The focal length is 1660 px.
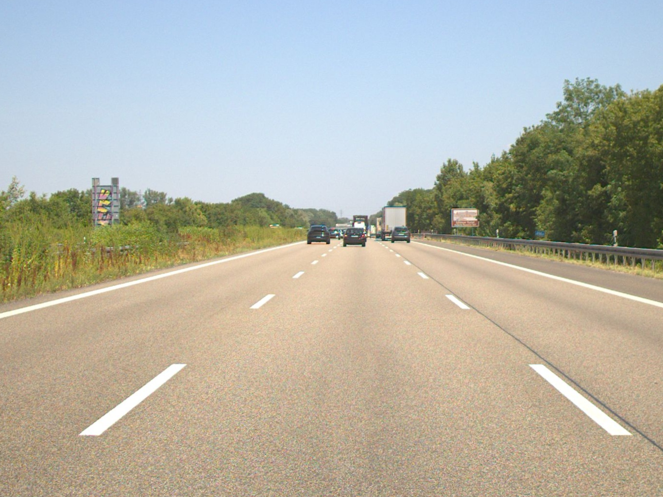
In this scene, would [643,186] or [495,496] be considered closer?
[495,496]

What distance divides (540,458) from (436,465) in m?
0.76

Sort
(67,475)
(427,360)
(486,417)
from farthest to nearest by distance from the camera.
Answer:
(427,360)
(486,417)
(67,475)

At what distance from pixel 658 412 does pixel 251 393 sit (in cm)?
371

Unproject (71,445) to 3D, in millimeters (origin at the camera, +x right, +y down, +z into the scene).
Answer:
(-1795, 1353, 11569)

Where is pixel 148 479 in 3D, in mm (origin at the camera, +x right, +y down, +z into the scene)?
(-1109, 1394, 10158)

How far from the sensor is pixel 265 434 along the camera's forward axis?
12235 millimetres

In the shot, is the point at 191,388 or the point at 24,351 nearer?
the point at 191,388

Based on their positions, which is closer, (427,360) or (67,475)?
(67,475)

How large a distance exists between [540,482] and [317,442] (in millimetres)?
2277

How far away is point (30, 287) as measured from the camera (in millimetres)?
33748

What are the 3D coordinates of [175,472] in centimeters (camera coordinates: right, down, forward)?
(-97, 138, 1034)

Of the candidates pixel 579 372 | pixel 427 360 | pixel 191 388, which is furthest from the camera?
pixel 427 360

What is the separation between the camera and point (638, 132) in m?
70.4

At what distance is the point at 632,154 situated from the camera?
7070cm

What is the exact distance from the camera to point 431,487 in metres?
9.79

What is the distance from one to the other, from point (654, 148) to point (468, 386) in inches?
2202

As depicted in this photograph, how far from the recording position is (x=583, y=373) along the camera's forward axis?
17.3 m

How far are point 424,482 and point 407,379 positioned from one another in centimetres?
655

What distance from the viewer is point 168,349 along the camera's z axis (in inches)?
793

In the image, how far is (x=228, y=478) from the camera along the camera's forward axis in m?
10.2

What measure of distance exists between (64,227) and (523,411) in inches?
1169

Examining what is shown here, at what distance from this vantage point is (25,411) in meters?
13.7
